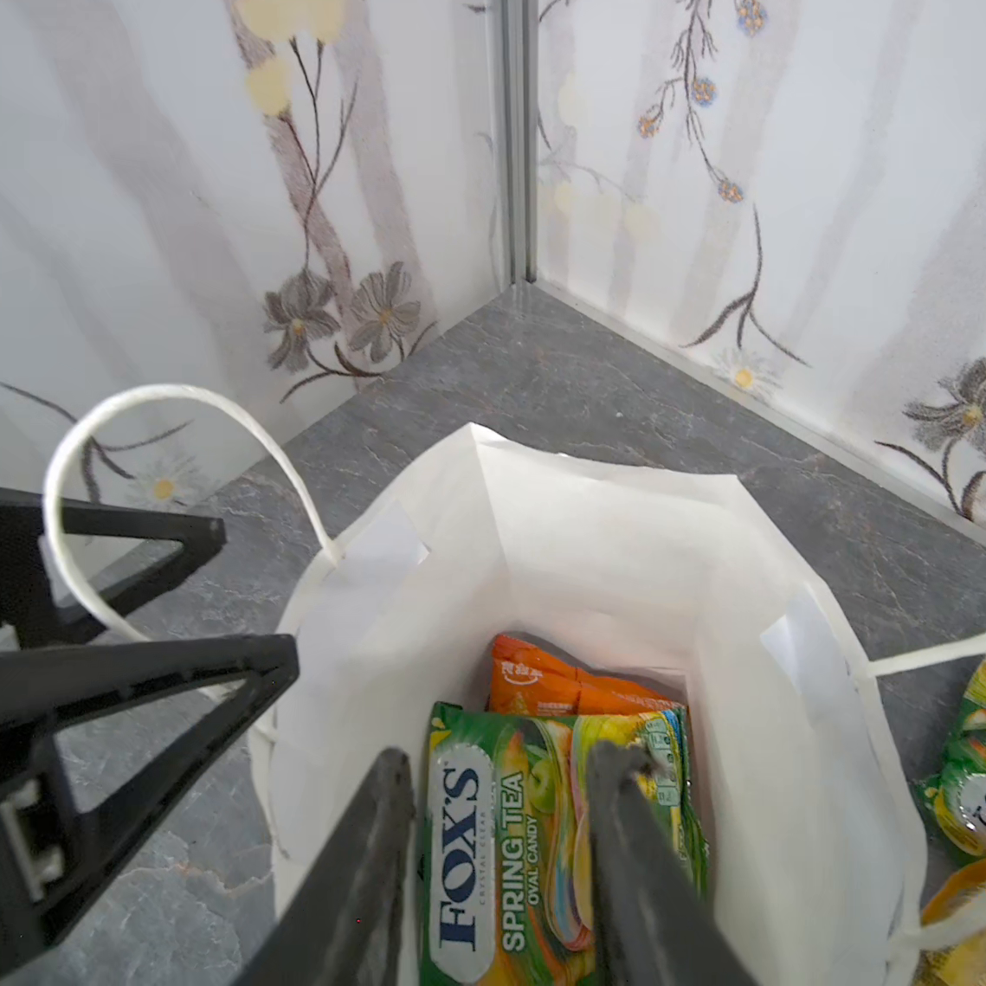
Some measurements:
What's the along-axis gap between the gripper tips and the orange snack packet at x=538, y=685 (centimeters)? 19.6
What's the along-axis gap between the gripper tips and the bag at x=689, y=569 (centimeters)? 15.9
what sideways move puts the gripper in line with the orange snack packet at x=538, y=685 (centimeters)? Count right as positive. 3.0
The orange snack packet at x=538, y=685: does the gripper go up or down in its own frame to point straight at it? down
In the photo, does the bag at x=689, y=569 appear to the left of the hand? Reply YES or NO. NO.
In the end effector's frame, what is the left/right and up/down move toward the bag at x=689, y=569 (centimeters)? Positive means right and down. 9.4, 8.5
